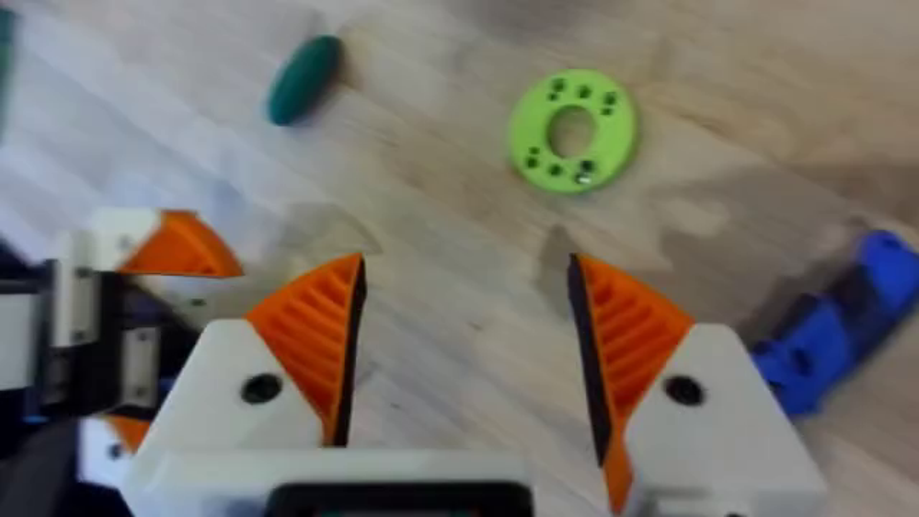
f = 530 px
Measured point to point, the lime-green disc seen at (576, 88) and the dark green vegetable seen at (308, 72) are 8.9 inches apart.
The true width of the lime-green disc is 3.5 inches.
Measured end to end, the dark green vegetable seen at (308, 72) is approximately 3.6 inches.
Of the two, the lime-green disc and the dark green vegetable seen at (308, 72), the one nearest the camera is the lime-green disc.
